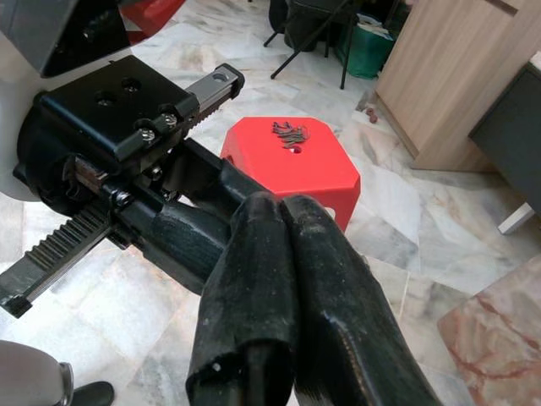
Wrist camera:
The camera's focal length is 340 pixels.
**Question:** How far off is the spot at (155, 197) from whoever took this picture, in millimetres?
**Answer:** 107 mm

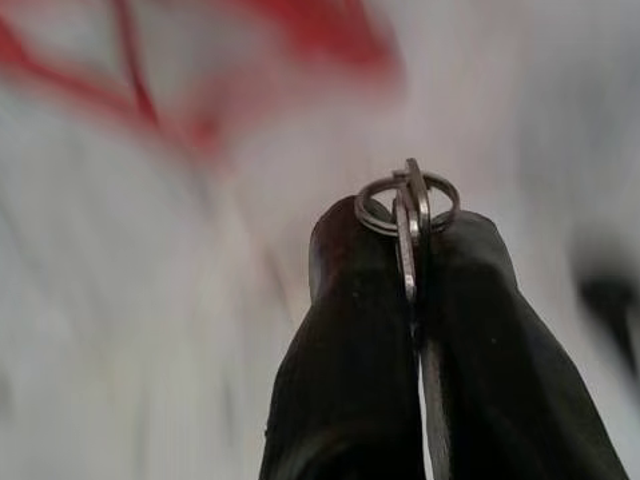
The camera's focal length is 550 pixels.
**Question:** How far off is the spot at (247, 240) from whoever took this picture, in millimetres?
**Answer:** 830 mm

